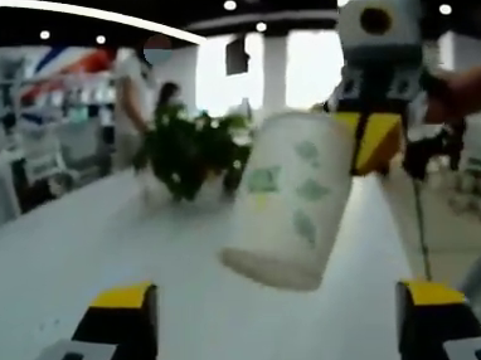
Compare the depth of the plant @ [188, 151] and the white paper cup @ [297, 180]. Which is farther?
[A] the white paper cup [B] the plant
[B] the plant
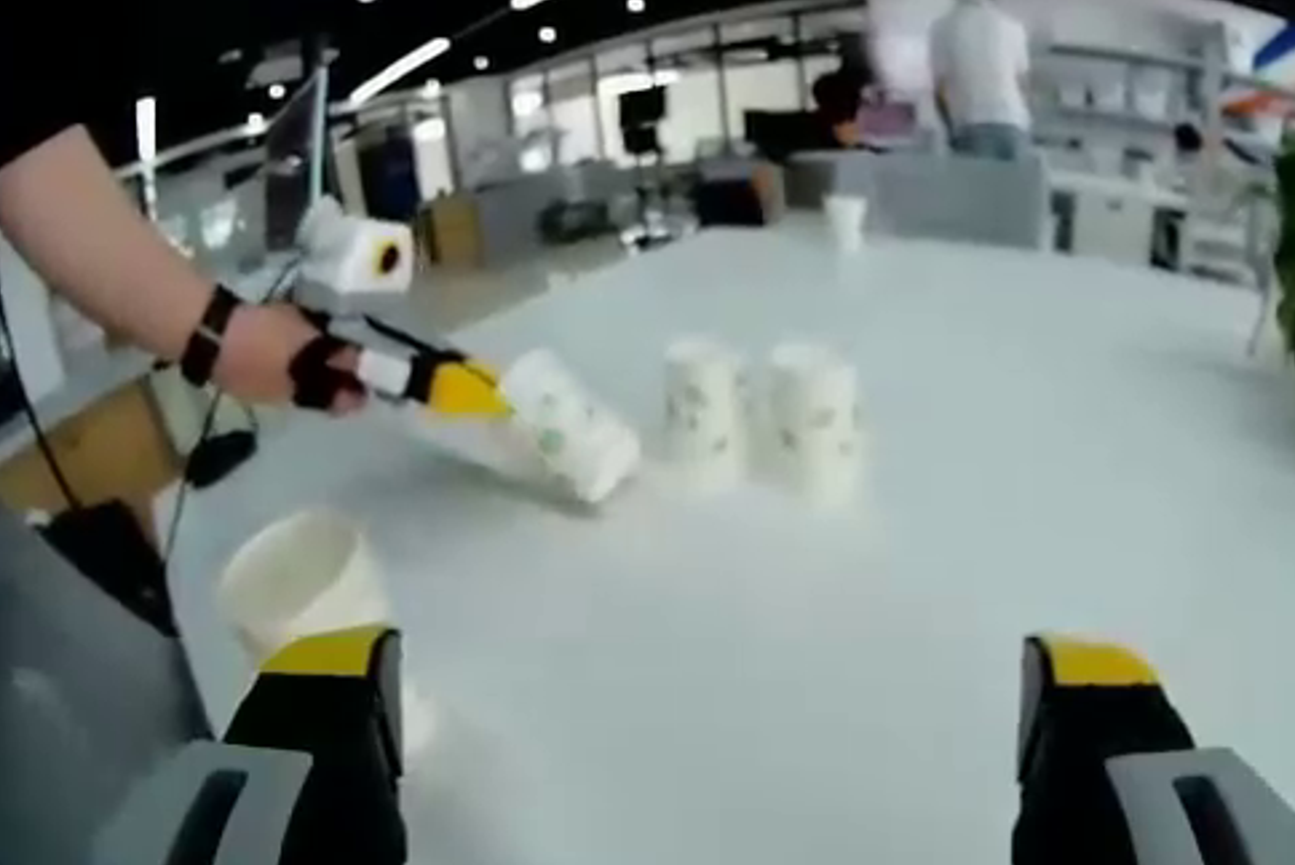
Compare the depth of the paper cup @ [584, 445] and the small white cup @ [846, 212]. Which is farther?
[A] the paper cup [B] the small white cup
[B] the small white cup
